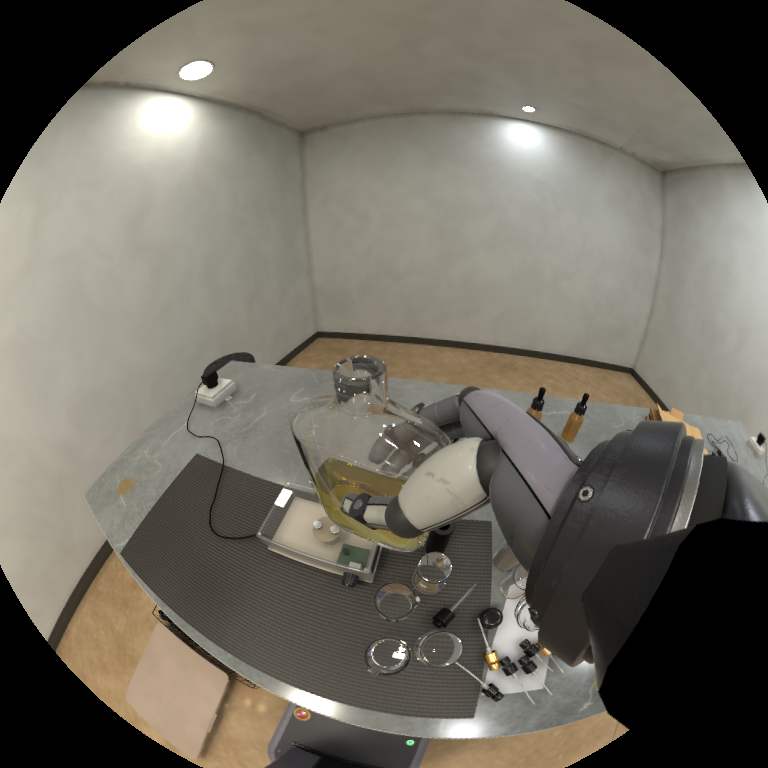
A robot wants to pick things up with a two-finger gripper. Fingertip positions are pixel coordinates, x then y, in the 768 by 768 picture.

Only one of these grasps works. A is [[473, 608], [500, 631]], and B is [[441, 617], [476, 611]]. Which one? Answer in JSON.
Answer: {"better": "A", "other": "finger_hits_object"}

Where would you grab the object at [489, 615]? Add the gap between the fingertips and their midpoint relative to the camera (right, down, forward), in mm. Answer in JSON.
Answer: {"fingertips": [[482, 602], [493, 636]], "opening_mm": 49, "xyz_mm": [121, 273, 189]}

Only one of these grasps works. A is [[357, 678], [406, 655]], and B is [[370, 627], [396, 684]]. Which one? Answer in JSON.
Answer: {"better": "B", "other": "finger_hits_object"}

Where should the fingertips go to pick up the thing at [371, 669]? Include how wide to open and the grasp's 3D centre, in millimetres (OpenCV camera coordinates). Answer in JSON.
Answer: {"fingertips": [[383, 677], [392, 632]], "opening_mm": 57, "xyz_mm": [4, 272, 153]}

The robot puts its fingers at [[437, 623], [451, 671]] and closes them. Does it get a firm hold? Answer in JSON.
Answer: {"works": true}

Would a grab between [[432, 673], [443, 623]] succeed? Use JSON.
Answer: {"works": true}

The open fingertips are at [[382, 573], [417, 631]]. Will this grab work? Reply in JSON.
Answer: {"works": true}

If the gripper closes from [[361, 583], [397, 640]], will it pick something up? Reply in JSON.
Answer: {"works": false, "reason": "blocked"}

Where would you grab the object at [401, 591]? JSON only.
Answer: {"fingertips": [[365, 602], [427, 603]]}

